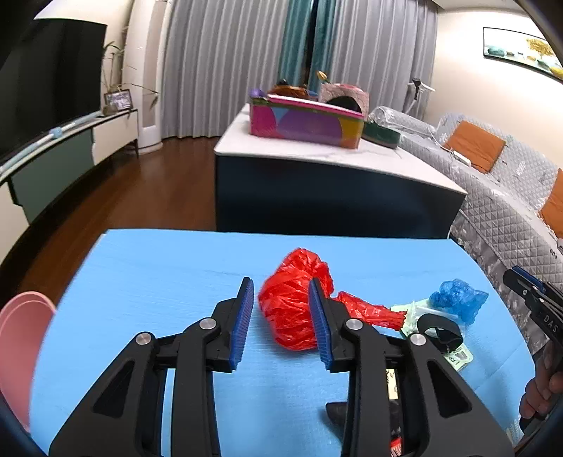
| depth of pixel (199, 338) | 66 millimetres. |
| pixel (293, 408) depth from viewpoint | 135 millimetres. |
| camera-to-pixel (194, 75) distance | 1542 millimetres. |
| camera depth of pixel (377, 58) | 1574 millimetres. |
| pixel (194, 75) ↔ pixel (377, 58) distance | 1860 millimetres. |
